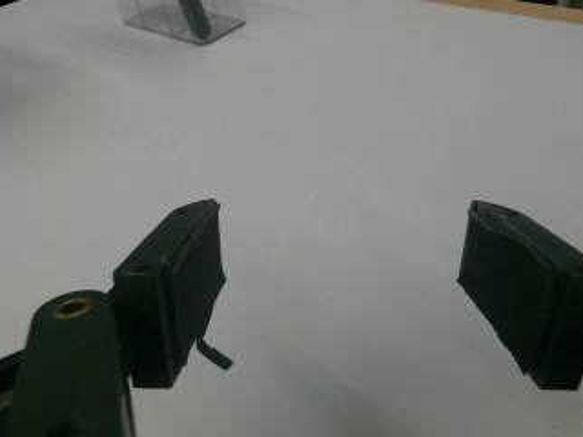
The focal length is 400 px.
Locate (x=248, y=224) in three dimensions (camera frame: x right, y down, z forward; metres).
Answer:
(-0.021, 0.003, 0.201)

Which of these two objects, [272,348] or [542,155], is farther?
[542,155]

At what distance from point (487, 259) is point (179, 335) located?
69 millimetres

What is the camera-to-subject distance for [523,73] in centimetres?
26.8

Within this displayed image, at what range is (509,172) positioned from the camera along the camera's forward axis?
205mm

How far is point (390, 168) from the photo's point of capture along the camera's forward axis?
218 mm

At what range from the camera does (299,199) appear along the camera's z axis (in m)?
0.21

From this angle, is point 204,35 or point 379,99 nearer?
point 379,99

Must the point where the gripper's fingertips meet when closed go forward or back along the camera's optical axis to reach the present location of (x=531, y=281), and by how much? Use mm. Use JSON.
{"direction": "back", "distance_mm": 36}

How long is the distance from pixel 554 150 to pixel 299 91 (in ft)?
0.55

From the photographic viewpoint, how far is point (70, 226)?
0.700 feet

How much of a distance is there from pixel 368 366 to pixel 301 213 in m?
0.09

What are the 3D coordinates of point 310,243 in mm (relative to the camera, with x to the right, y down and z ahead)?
(9, 12, 189)

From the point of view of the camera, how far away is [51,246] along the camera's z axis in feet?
0.67

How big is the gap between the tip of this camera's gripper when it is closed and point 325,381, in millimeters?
60

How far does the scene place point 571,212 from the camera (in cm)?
18.2

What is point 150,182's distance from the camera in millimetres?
232

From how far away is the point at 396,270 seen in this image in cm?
17.3

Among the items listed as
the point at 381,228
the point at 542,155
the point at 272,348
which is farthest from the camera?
the point at 542,155

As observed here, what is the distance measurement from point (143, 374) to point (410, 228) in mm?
143

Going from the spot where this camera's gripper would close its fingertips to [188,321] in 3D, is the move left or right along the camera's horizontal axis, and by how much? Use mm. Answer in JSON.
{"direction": "left", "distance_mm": 35}

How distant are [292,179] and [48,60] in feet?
0.94

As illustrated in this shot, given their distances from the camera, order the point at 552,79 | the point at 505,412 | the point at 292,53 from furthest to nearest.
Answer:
1. the point at 292,53
2. the point at 552,79
3. the point at 505,412

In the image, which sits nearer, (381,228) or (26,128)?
(381,228)

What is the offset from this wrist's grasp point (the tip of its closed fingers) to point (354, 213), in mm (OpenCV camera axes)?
(17, -11, 87)

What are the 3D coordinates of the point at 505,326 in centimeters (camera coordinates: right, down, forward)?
(4.7, 2.4, 8.4)
